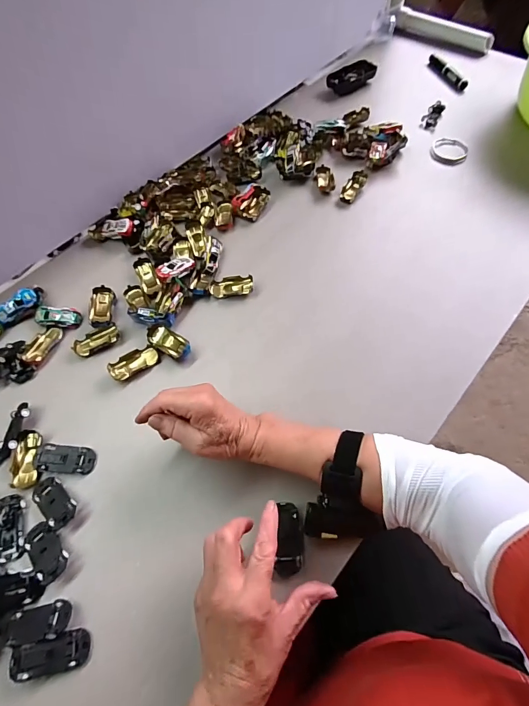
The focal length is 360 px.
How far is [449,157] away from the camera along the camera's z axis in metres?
0.63

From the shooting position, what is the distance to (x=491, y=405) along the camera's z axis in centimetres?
114.5

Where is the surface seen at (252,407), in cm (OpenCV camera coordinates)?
(-1.7, 7.2, 47.5)

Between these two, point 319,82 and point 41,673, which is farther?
point 319,82

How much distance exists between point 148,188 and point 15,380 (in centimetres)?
36.6

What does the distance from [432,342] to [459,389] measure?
0.07 meters

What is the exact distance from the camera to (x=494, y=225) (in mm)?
509

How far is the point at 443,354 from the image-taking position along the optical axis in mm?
457

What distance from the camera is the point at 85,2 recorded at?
639 mm

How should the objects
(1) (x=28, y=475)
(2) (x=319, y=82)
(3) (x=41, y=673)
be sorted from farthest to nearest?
1. (2) (x=319, y=82)
2. (1) (x=28, y=475)
3. (3) (x=41, y=673)

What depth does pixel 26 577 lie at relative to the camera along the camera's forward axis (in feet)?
1.16

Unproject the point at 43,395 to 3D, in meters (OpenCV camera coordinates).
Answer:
(-0.283, 0.054, 0.459)

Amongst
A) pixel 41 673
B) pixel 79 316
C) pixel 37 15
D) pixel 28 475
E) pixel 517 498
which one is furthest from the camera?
pixel 37 15

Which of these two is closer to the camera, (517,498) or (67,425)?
(517,498)

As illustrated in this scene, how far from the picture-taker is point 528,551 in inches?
8.00

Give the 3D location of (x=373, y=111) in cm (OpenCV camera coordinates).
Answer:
(21.7, -47.7, 71.0)

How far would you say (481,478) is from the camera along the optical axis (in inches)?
11.64

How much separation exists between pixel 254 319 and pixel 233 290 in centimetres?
5.3

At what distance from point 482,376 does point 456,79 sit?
84.6 cm

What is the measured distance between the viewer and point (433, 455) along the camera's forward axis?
1.070 feet

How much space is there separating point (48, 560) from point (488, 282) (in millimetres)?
613

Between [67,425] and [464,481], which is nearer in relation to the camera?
[464,481]

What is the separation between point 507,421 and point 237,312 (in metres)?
1.06
